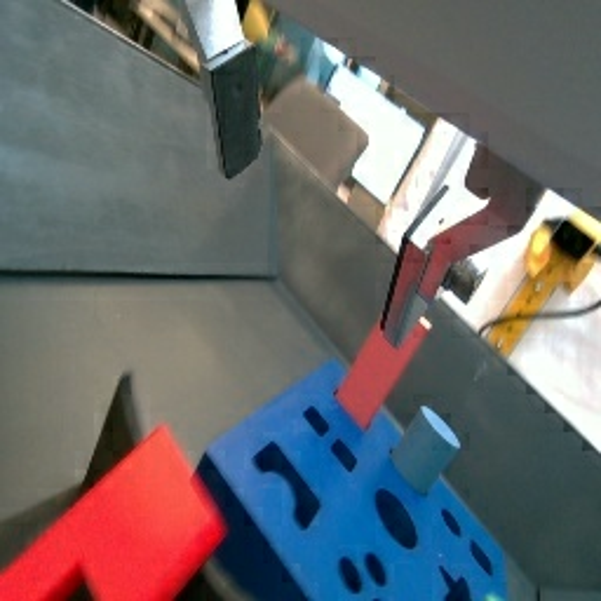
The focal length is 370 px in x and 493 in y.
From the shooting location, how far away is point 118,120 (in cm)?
40.1

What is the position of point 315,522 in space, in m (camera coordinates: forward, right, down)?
(0.249, 0.015, 0.114)

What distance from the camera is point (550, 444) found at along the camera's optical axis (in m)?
0.466

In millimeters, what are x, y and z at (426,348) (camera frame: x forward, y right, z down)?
(538, 195, 53)

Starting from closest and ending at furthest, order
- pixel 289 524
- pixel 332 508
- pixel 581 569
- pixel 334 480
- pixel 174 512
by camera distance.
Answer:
pixel 174 512, pixel 289 524, pixel 332 508, pixel 334 480, pixel 581 569

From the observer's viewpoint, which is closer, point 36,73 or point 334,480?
point 334,480

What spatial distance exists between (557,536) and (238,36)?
556mm

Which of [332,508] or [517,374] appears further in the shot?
[517,374]

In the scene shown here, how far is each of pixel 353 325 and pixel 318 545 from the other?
0.365 metres

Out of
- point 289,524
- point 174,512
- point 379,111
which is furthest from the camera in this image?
point 379,111

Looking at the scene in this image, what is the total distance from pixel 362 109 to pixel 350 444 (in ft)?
8.474

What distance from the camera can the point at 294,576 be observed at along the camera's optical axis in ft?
0.696

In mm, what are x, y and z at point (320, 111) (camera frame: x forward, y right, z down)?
(1085, 80, -421)

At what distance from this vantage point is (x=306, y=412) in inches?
13.20

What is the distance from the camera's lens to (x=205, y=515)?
168 mm

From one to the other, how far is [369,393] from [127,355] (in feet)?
0.746

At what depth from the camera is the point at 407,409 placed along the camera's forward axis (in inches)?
21.20

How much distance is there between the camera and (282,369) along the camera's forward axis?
45.7cm

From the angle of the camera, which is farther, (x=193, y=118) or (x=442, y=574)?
(x=193, y=118)

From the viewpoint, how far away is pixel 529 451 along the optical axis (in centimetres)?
47.4

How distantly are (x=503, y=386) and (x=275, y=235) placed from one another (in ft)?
1.284

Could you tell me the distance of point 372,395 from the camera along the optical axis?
1.181ft

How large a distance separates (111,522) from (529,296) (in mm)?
565
